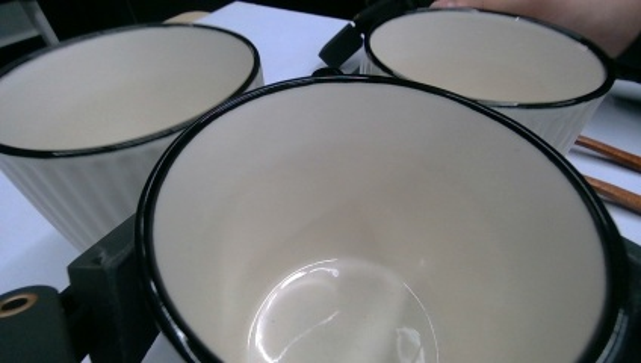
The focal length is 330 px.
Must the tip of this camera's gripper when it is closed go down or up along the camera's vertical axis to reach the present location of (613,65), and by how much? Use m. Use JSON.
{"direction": "up", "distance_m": 0.047}

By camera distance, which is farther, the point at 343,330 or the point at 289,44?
the point at 289,44

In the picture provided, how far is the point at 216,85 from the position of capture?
0.145 m

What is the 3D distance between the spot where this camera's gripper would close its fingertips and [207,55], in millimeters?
88

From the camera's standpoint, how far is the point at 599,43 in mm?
215

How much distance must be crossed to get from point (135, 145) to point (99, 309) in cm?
3.8

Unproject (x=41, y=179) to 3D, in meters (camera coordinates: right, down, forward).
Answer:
(-0.069, -0.001, 0.081)

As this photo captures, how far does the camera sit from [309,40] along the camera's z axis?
374mm

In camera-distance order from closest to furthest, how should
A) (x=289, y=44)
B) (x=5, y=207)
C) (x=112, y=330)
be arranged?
1. (x=112, y=330)
2. (x=5, y=207)
3. (x=289, y=44)

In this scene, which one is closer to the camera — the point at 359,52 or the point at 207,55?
the point at 207,55

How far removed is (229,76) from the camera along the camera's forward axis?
137mm

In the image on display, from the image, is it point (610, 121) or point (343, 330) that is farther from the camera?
point (610, 121)

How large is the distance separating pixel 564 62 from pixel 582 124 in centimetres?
4.1

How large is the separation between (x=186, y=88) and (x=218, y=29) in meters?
0.033

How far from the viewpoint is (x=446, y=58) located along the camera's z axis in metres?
0.160

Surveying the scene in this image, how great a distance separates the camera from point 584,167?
21.8 cm

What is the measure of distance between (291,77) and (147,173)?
0.803 feet

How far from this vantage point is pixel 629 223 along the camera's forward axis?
18.5cm

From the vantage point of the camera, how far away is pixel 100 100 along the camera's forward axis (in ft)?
0.454

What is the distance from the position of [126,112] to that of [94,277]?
0.113 m

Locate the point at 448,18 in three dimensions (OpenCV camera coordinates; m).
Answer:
(0.060, -0.077, 0.153)

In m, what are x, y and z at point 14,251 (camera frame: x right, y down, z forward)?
(-0.159, 0.037, 0.169)

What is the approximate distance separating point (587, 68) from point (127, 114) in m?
0.188

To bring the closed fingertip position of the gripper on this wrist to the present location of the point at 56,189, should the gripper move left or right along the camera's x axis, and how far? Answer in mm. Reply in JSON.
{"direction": "left", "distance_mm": 78}

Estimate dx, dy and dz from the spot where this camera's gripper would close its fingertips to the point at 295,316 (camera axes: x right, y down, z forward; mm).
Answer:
(-18, 40, 0)

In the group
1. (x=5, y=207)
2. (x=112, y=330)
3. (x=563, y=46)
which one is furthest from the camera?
(x=5, y=207)

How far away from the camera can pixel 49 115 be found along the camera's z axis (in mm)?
121
